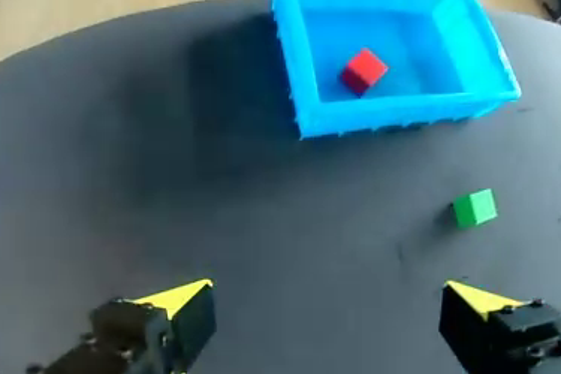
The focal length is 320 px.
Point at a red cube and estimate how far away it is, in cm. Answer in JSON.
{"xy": [361, 71], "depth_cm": 27.2}
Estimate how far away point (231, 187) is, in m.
0.251
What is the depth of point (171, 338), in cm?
7.3
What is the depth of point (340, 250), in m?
0.258
